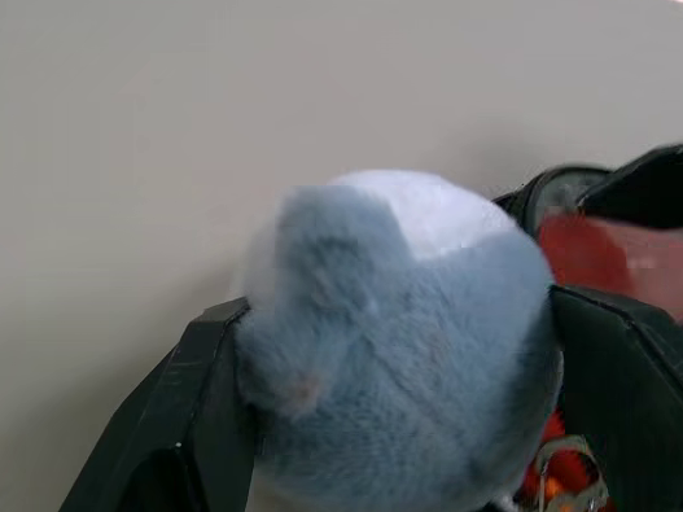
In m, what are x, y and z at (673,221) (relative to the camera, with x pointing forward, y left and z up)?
(0.163, -0.109, 0.012)

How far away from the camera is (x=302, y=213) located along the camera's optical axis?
7.7 cm

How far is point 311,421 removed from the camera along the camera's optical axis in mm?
81

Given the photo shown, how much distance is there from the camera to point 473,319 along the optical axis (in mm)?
86

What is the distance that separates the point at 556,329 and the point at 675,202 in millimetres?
98

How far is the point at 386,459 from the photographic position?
8.2 cm

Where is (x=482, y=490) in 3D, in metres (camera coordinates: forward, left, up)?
(0.090, -0.025, -0.042)

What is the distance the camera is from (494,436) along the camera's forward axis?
8.8cm

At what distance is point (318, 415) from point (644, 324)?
0.05 m

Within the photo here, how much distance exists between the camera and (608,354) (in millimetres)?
78

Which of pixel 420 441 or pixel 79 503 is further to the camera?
pixel 420 441

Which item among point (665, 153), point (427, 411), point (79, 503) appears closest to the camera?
point (79, 503)

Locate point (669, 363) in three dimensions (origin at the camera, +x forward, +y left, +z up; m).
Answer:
(0.066, -0.043, -0.014)

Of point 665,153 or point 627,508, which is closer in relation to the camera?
point 627,508

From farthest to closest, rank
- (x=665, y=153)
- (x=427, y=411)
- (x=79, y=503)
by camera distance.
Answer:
1. (x=665, y=153)
2. (x=427, y=411)
3. (x=79, y=503)

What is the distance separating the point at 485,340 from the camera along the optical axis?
8.6cm

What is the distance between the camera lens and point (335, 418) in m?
0.08

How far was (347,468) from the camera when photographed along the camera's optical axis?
82mm

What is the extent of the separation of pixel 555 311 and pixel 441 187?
33 mm

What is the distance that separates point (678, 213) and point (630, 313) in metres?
0.11

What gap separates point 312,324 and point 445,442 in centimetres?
3.0
